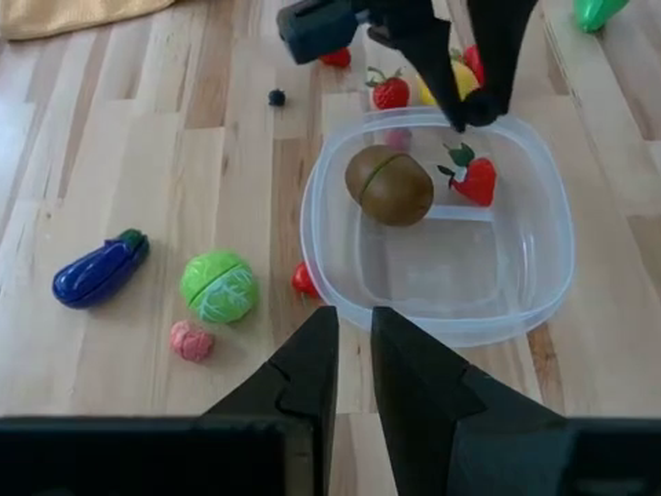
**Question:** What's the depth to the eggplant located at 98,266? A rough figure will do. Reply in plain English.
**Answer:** Roughly 0.31 metres.

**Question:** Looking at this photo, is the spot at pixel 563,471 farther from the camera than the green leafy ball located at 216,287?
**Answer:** no

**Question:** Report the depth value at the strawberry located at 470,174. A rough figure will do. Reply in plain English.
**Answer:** Around 0.34 metres.

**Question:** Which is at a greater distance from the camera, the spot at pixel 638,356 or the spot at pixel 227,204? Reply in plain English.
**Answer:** The spot at pixel 227,204 is further away.

